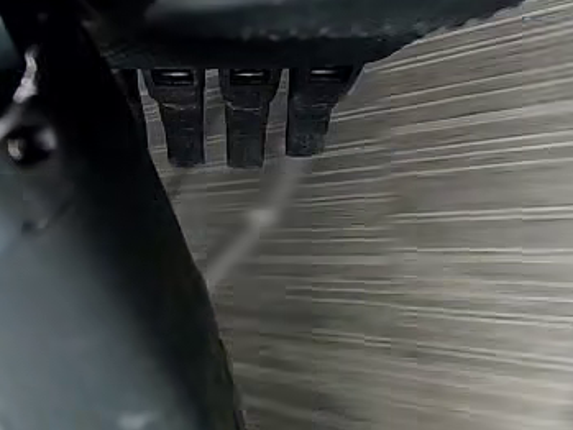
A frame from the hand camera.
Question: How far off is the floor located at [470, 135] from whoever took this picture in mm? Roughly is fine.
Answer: Maybe 621 mm.

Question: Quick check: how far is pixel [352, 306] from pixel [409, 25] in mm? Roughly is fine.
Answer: The distance is about 641 mm.

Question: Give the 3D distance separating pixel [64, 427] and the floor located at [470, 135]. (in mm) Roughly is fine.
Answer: About 623 mm apart.

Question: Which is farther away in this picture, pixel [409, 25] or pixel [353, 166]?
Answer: I'd go with pixel [353, 166].

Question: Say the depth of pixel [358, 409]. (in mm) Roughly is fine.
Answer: Pixel [358, 409] sits about 682 mm away.

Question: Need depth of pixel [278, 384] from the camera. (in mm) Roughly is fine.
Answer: 734 mm.

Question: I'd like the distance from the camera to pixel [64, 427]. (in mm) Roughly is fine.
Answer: Around 60 mm.

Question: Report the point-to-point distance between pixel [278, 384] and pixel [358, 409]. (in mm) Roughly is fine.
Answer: Straight line: 119 mm.

